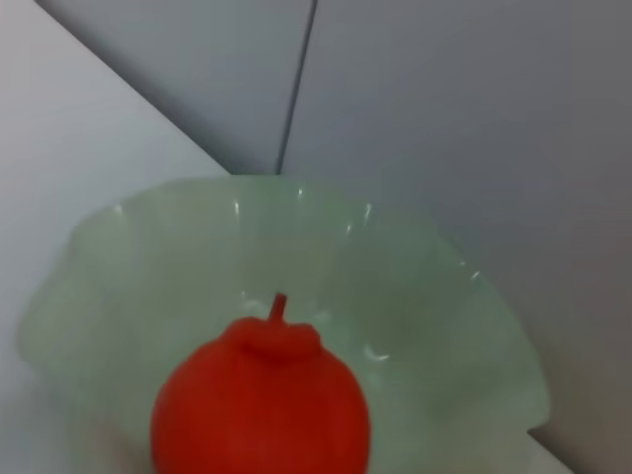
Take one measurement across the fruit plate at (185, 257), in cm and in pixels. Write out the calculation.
Physical size ≈ 20.8 cm
Edge pixels: (48, 279), (524, 464)
Apparent size = √((524 - 48)² + (464 - 279)²) = 511 px
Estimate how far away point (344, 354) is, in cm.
42.8
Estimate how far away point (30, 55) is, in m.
0.569
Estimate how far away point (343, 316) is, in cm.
43.7
